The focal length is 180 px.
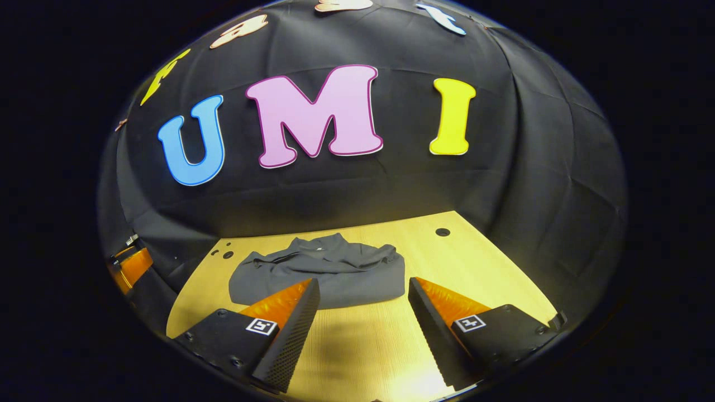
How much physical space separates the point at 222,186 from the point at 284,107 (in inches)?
14.28

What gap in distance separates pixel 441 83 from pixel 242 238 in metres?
1.02

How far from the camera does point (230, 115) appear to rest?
0.35 metres

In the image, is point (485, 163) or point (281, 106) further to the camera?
point (485, 163)

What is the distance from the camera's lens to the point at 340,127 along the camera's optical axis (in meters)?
0.44

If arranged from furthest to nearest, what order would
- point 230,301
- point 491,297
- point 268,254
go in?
point 268,254 > point 230,301 > point 491,297

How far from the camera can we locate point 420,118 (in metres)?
0.45

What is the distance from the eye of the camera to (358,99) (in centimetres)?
39.5

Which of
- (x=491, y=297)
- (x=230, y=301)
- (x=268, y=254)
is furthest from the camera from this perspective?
(x=268, y=254)

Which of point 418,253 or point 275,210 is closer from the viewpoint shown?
point 418,253

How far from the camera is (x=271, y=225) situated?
64.2 centimetres

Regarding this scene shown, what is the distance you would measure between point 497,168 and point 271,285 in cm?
95.8

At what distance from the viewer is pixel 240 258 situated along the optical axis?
555 millimetres

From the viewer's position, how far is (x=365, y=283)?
0.41 metres

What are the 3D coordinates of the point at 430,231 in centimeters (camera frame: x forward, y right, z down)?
(60.0, 25.7, 10.6)

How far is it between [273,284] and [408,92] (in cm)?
70.9

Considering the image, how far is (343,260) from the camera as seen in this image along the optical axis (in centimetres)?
52.2

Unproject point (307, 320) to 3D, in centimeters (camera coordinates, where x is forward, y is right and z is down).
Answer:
(9.5, -3.5, 8.9)

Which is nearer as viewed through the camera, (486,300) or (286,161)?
(486,300)

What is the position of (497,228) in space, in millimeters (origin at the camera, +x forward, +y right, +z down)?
(660, 661, 120)

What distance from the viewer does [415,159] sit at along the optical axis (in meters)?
0.53

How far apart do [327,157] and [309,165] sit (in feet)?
0.19

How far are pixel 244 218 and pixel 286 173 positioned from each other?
0.985 feet
